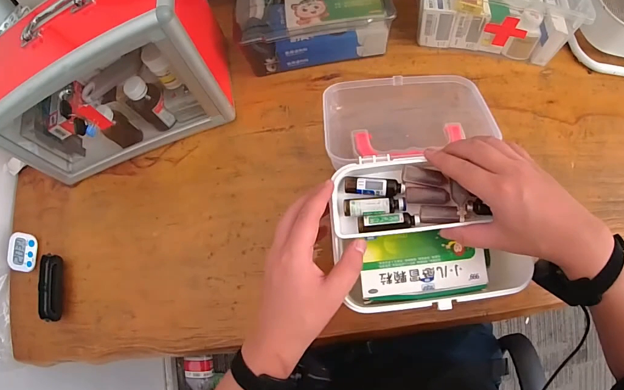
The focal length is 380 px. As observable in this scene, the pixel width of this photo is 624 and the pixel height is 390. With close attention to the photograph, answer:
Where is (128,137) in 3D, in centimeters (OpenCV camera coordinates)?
(-29.4, -9.6, 54.5)

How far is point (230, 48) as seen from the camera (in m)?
0.592

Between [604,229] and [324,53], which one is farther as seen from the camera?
[324,53]

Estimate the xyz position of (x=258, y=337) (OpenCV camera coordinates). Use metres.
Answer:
(-0.054, 0.137, 0.344)

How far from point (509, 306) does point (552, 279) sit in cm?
12.0

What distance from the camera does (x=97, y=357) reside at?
1.585 feet

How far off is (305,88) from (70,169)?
440mm

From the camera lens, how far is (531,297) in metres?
0.437

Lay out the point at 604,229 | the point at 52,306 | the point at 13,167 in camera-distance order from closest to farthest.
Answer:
the point at 604,229, the point at 52,306, the point at 13,167

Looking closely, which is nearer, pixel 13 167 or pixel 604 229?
pixel 604 229

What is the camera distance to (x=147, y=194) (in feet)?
1.794

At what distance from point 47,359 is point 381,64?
767 mm

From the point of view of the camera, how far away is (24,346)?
50.7 centimetres

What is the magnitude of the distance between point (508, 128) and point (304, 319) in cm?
41.2

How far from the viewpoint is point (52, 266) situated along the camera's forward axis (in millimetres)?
521

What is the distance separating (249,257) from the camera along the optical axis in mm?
494

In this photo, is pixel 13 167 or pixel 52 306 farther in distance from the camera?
pixel 13 167

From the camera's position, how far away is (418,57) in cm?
55.6

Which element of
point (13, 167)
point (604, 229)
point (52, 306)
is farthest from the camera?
point (13, 167)

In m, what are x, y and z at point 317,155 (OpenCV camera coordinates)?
(0.008, -0.055, 0.527)

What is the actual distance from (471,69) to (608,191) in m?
0.298

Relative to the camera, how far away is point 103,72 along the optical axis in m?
0.521

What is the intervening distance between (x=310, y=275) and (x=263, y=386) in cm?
12.2
